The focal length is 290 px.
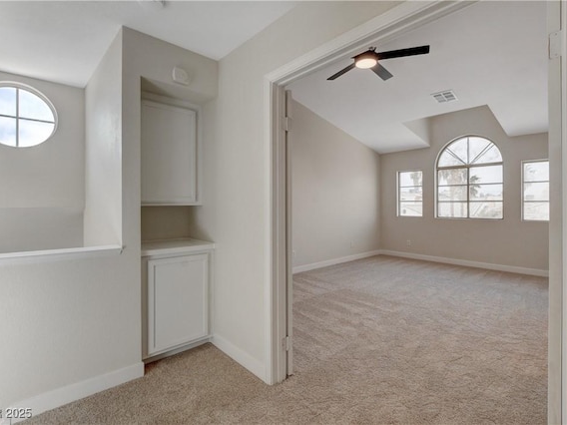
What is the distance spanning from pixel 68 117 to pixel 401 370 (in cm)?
418

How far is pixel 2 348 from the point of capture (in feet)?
5.71

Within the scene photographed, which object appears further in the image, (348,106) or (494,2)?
(348,106)

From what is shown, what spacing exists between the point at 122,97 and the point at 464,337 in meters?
3.55

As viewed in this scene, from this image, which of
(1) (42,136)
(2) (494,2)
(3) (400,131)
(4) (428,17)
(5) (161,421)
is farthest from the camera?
(3) (400,131)

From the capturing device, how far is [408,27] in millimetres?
1358

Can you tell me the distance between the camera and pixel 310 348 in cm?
255

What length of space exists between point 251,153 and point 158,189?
0.97 m

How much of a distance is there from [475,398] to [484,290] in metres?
2.86

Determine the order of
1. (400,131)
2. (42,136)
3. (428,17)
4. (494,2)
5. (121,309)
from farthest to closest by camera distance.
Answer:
(400,131)
(42,136)
(494,2)
(121,309)
(428,17)

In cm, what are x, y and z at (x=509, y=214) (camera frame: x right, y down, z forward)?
(424, 5, 535)

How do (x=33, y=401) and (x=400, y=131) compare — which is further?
(x=400, y=131)

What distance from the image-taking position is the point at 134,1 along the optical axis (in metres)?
1.92

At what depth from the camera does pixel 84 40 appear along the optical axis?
7.81 feet

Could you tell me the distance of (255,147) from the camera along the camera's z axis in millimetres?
2182

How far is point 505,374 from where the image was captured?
2.11 metres

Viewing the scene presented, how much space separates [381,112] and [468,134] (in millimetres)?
2116

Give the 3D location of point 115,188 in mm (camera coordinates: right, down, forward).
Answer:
(-1274, -186, 2288)

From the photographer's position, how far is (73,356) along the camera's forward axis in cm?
196

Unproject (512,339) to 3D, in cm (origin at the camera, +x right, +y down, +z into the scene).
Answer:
(214, 118, 266)

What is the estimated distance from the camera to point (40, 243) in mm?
3252

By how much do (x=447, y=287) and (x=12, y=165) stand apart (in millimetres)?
5616

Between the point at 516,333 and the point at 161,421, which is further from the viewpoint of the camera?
the point at 516,333
